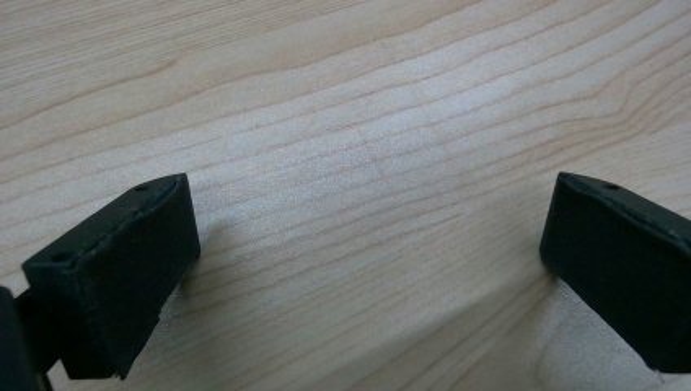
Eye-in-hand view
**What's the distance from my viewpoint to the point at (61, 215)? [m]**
0.101 m

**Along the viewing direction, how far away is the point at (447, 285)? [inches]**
3.7 in

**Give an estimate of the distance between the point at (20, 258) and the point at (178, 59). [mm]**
76 mm

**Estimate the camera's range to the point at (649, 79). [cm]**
12.3 cm

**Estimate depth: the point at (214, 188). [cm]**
10.5 cm

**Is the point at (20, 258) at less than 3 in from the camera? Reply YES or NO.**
NO

